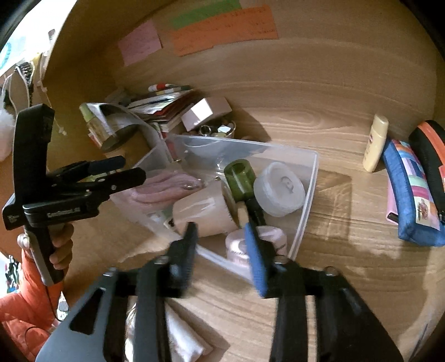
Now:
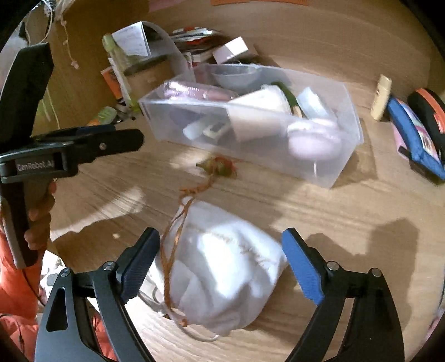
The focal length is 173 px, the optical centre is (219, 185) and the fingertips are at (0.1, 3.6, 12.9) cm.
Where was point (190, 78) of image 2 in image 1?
[162, 149]
